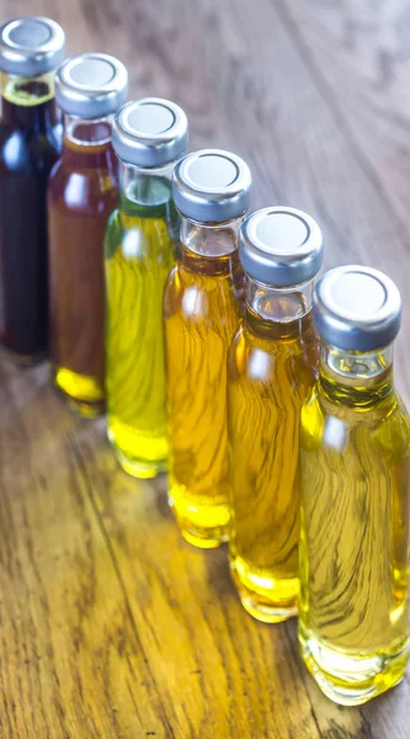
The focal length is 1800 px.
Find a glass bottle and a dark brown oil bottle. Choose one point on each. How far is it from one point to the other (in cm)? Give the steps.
Glass bottle: at (269, 407), depth ≈ 75.5 cm
Dark brown oil bottle: at (83, 224), depth ≈ 85.0 cm
Offset across the image ≈ 11.9 cm
Depth offset = 85.0 − 75.5 = 9.5 cm
Distance = √(offset across the image² + depth offset²) = √(11.9² + 9.5²) = 15.2 cm
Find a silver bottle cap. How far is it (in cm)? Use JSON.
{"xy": [357, 308], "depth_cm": 69.1}
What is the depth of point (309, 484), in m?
0.740
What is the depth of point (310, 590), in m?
0.766
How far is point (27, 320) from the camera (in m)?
0.940
